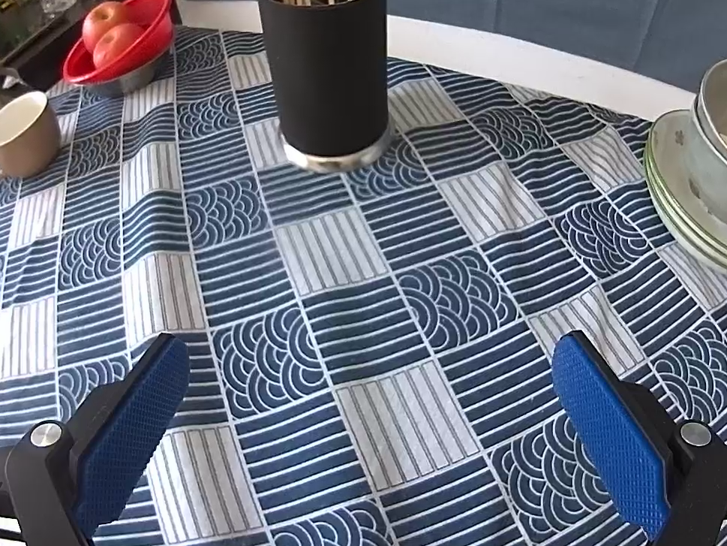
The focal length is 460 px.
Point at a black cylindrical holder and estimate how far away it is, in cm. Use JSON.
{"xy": [326, 53], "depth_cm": 34.6}
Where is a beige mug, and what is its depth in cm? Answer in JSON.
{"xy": [22, 138], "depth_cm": 40.6}
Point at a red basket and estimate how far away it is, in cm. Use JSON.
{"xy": [147, 9], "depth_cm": 57.7}
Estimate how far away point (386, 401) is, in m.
0.290
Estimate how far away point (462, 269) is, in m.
0.355
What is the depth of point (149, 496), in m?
0.242
